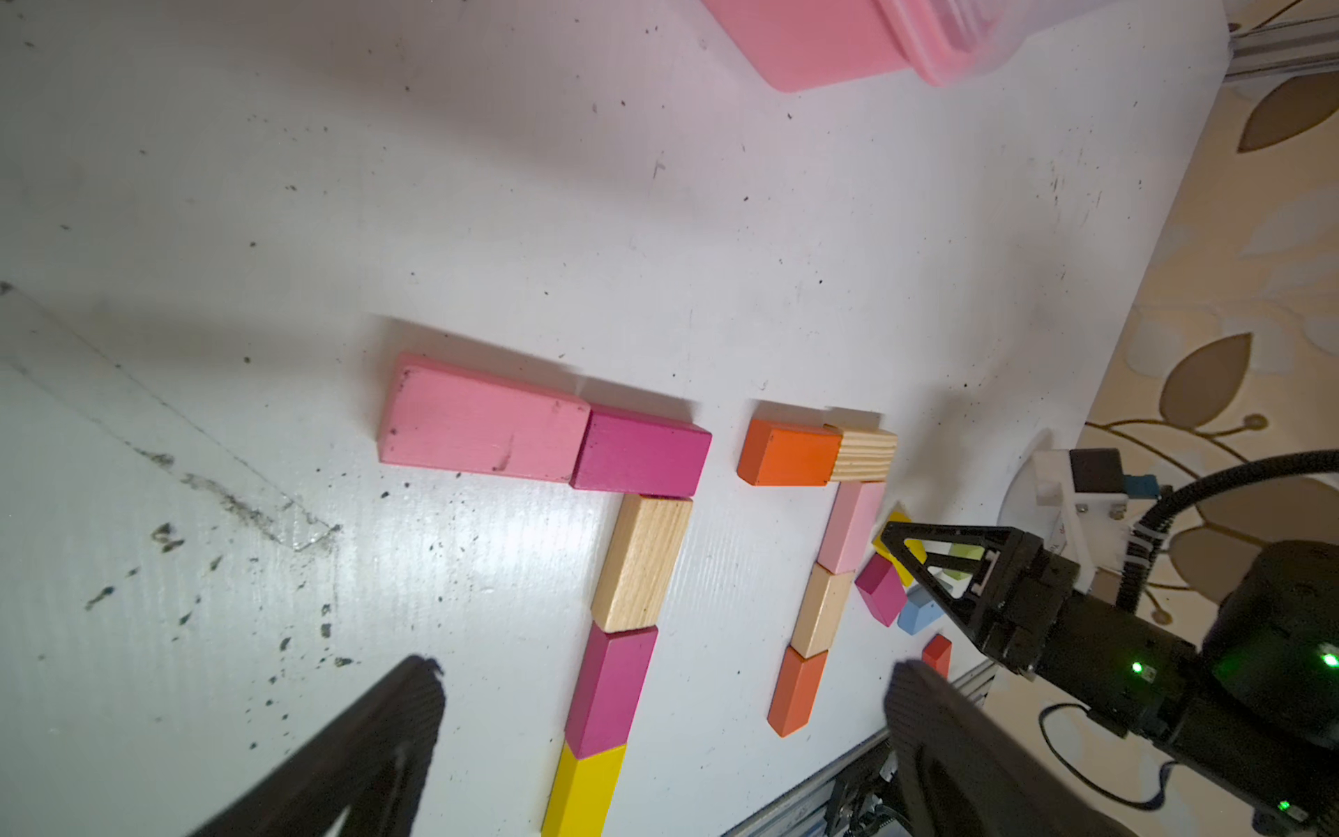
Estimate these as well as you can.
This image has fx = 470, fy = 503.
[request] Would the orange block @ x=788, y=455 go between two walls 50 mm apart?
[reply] Yep.
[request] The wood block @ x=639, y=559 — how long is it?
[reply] 60 mm.
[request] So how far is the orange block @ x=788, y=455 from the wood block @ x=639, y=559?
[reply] 91 mm.
